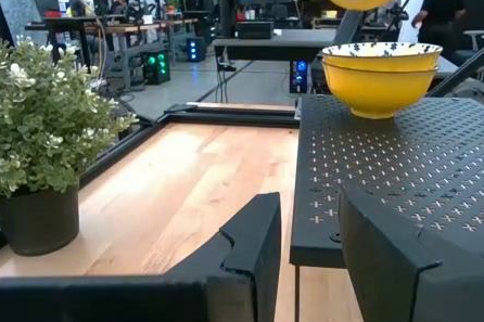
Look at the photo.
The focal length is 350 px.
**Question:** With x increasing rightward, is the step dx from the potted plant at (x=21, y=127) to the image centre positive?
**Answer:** yes

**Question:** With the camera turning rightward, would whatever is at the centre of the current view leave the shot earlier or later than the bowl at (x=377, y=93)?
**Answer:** earlier

